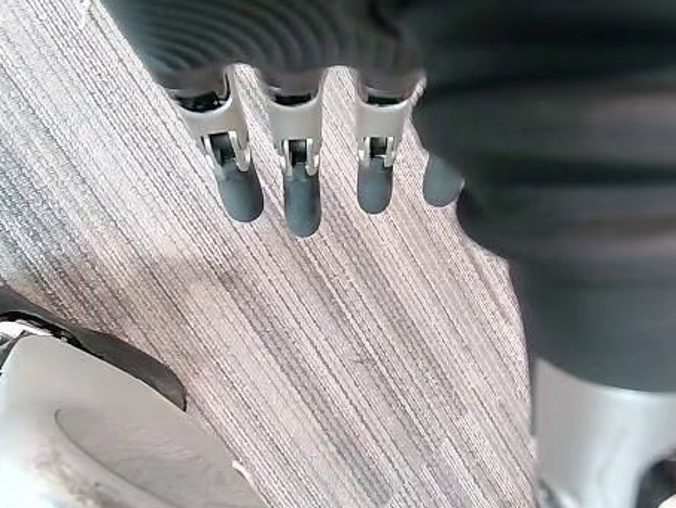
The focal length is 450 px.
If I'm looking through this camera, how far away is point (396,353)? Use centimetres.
About 47.9 centimetres.
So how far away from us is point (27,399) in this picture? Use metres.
About 0.118 metres.
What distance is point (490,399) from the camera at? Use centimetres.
About 52.1 centimetres.
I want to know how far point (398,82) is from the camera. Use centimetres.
About 10.9 centimetres.
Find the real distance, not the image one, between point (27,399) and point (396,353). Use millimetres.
About 396 millimetres.
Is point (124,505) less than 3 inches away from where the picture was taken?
Nope.
